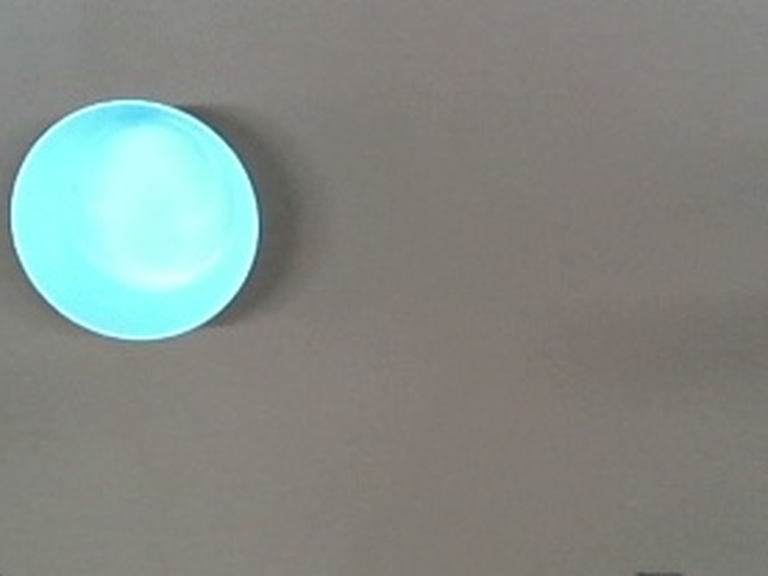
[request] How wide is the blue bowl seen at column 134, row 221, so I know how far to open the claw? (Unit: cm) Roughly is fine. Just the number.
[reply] 12
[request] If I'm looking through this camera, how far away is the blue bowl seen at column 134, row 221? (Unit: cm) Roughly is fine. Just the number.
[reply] 56
